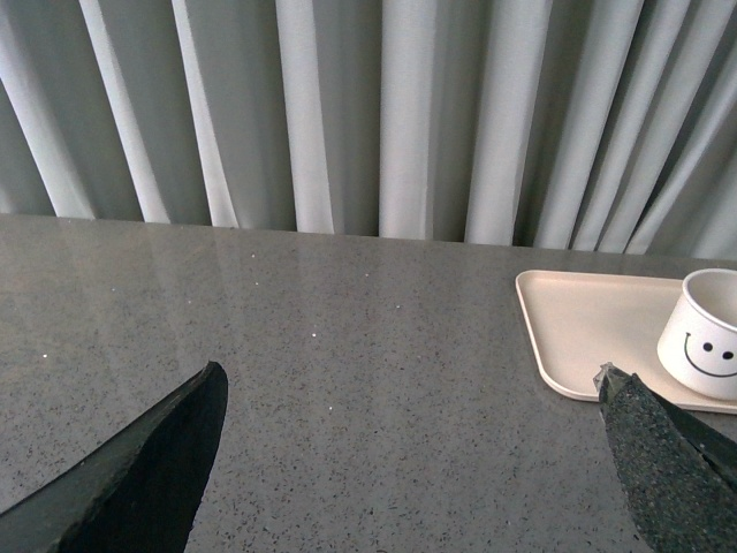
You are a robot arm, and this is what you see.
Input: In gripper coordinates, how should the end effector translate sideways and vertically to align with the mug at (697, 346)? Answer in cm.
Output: Right by 28.2 cm and down by 17.9 cm.
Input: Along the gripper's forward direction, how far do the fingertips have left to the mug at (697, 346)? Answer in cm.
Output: 24.2 cm.
